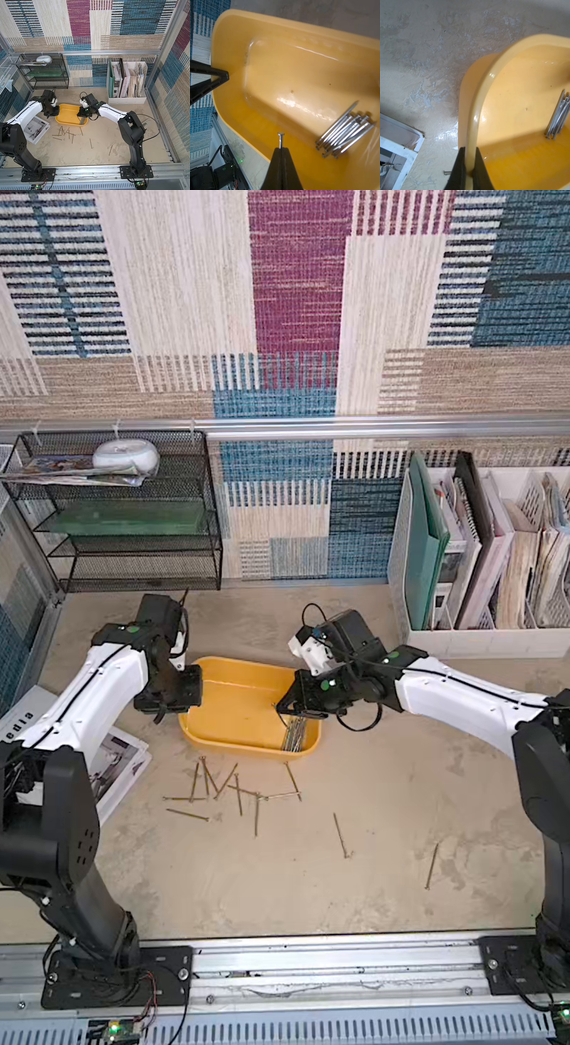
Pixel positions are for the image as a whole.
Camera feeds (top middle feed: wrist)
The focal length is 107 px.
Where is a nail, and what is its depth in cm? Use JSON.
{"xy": [280, 139], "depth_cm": 9.4}
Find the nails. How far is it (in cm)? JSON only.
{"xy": [345, 131], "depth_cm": 15.7}
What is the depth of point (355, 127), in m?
0.148
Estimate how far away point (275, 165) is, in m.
0.073
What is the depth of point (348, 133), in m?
0.154
